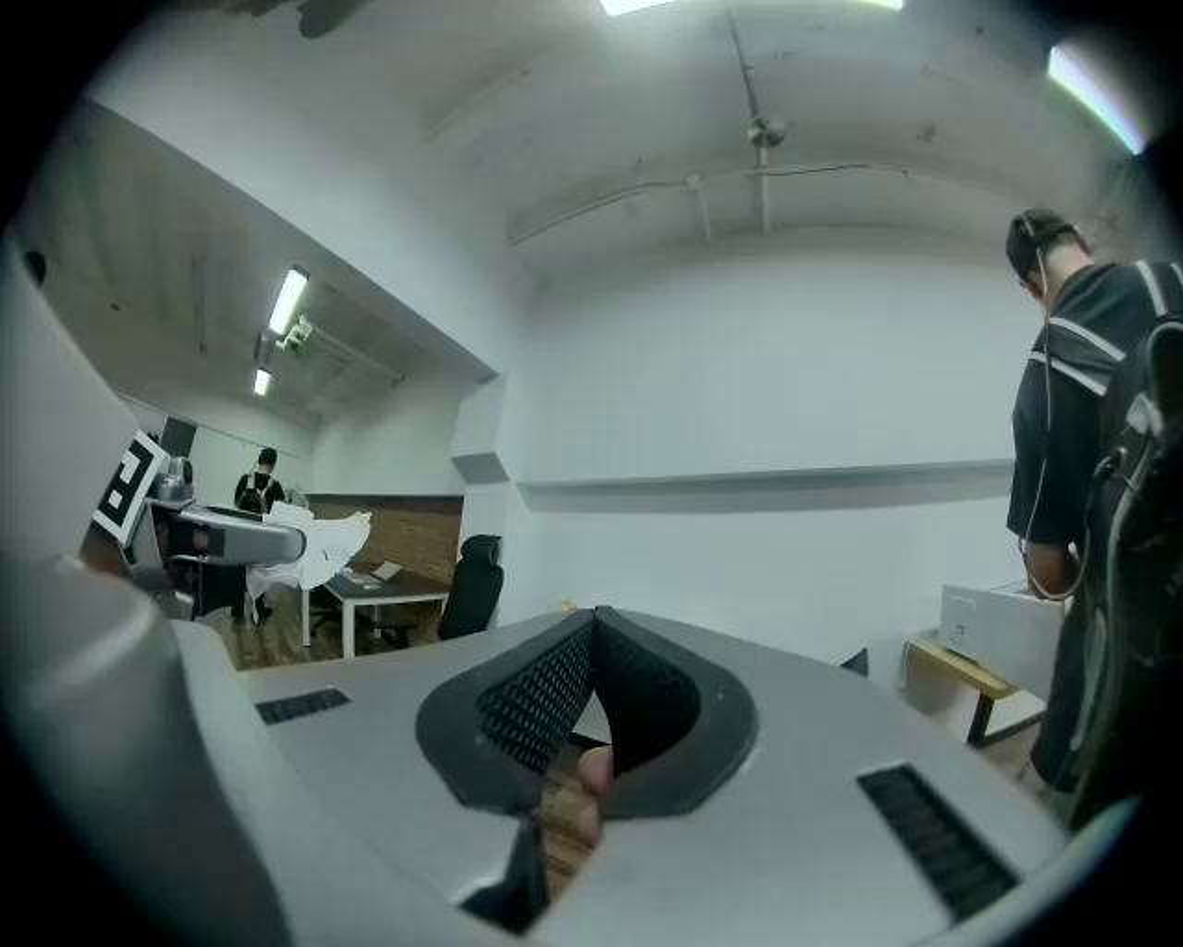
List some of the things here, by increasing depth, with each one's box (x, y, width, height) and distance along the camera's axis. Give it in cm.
- black office chair: [377, 535, 126, 114]; 132.3 cm
- white desk: [301, 570, 148, 88]; 159.2 cm

